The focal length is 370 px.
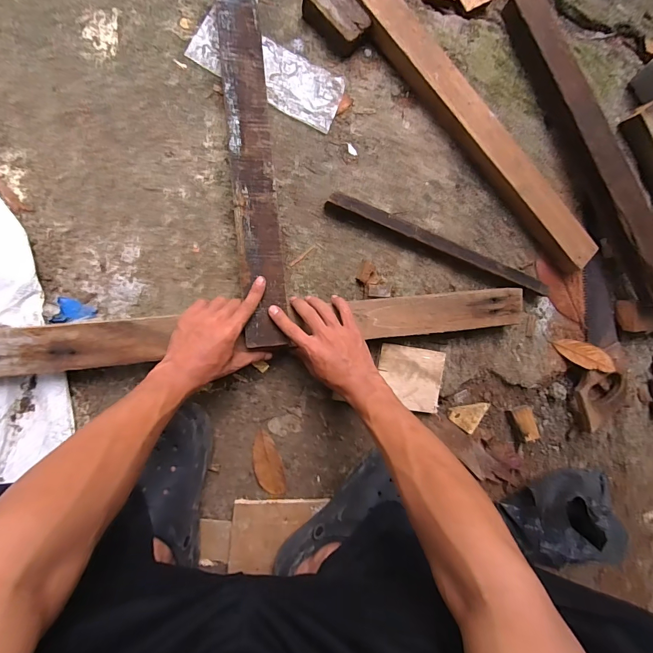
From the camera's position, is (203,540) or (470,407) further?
(470,407)

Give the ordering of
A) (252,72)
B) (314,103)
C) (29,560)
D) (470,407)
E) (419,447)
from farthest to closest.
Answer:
(470,407) → (314,103) → (252,72) → (419,447) → (29,560)

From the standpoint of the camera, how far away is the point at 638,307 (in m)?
0.633

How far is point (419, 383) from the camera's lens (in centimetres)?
60.6

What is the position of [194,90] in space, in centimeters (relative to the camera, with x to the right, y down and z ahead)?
(-19.8, -35.7, 53.9)

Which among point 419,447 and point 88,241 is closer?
point 419,447

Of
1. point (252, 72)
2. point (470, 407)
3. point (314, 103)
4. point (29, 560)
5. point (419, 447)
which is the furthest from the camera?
point (470, 407)

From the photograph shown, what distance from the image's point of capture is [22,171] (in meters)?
0.506

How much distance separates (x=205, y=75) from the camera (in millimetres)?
541

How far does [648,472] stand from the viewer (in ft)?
2.311

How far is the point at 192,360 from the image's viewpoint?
453 millimetres

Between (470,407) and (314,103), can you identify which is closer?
(314,103)

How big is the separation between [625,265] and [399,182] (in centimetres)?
42.4

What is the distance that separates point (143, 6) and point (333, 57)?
0.943 ft

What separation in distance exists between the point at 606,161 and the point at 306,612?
2.460 ft

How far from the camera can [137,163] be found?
0.528 meters

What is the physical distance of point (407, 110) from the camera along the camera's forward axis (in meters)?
0.590

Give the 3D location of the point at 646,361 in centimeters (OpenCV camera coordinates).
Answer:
(60.3, 6.3, 69.5)

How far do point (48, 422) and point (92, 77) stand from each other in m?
0.491

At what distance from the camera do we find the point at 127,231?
0.534 meters

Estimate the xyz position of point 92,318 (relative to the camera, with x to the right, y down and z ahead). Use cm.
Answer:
(-33.2, -1.3, 52.4)

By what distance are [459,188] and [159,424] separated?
1.858 feet

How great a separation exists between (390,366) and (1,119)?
0.661m
